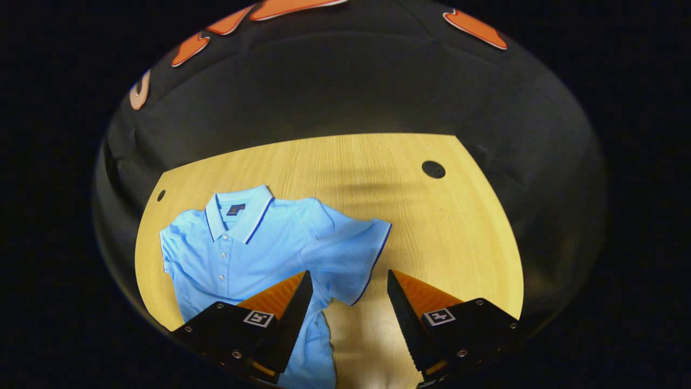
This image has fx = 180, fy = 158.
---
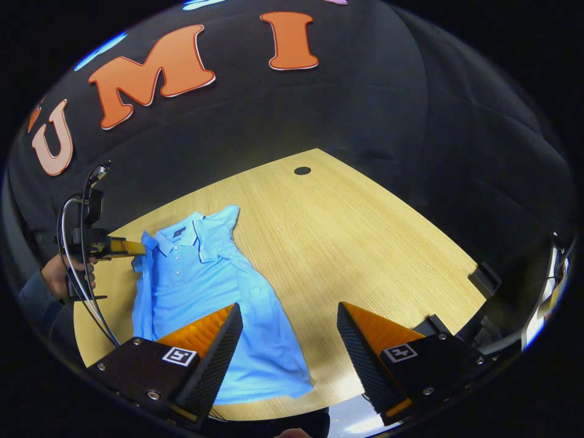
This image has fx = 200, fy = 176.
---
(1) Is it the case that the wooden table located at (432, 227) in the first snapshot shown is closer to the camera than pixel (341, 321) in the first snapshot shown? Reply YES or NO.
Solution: NO
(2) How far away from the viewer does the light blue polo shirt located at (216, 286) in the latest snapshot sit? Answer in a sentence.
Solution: The light blue polo shirt located at (216, 286) in the latest snapshot has a depth from the camera of 31.4cm.
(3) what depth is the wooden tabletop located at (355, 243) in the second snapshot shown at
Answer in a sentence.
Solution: The distance from the camera to the wooden tabletop located at (355, 243) in the second snapshot shown is 34.8cm.
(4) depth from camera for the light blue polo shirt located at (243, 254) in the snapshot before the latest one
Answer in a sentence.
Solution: In camera coordinates, the light blue polo shirt located at (243, 254) in the snapshot before the latest one has a depth of 23.3cm.
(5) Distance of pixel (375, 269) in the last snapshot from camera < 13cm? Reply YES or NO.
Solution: NO
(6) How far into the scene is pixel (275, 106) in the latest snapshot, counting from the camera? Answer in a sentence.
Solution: The distance from the camera to pixel (275, 106) in the latest snapshot is 49.7cm.
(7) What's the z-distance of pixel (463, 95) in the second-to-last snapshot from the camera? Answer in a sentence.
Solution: The camera sees pixel (463, 95) in the second-to-last snapshot at a depth of 24.4cm.
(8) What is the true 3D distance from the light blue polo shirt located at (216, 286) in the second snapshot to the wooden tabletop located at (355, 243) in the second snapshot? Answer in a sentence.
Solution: Between the light blue polo shirt located at (216, 286) in the second snapshot and the wooden tabletop located at (355, 243) in the second snapshot, the distance is 27.1cm.
